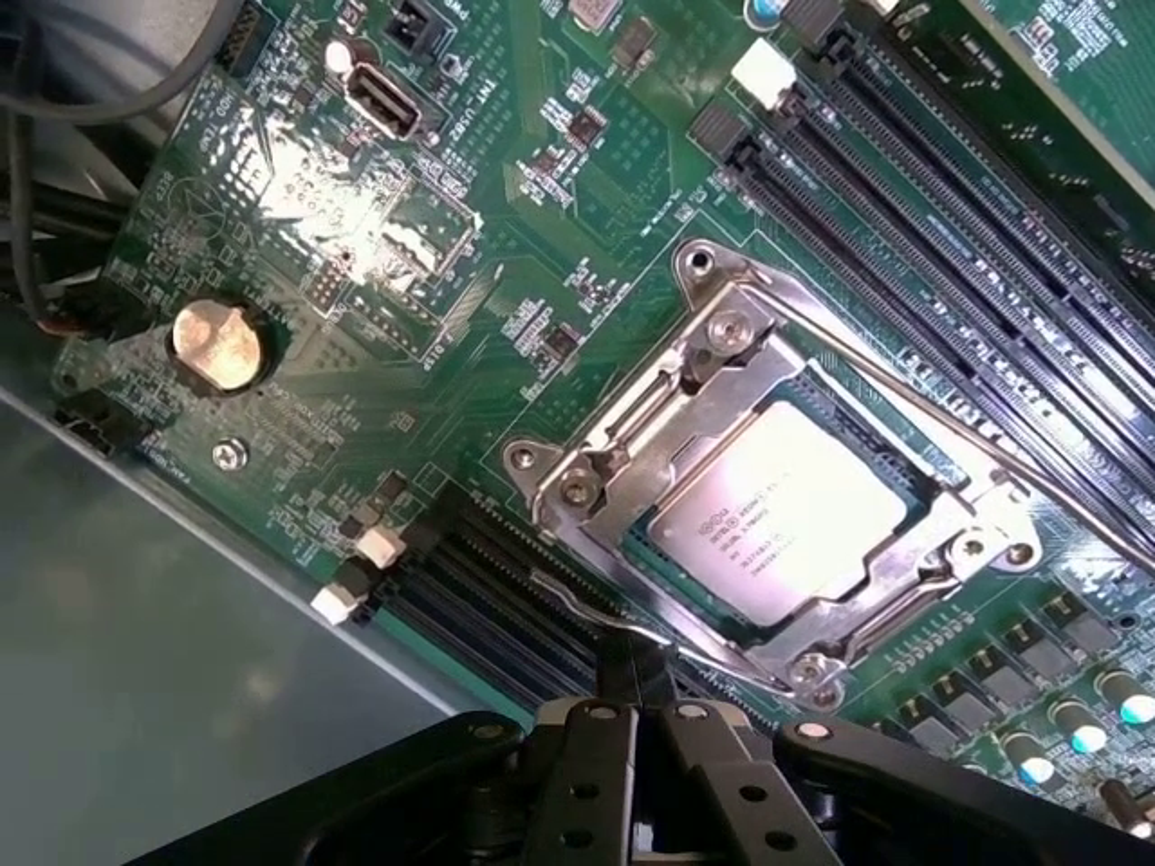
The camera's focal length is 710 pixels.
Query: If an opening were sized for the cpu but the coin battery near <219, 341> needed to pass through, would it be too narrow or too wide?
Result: too wide
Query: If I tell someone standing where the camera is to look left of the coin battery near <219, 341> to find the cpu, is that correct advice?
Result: no
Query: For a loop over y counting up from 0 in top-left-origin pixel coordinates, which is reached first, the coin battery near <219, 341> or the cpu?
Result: the coin battery
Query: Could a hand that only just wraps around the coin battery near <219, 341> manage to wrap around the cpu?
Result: no
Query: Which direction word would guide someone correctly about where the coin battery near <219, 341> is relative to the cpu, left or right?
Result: left
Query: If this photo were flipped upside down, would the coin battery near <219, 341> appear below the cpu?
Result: yes
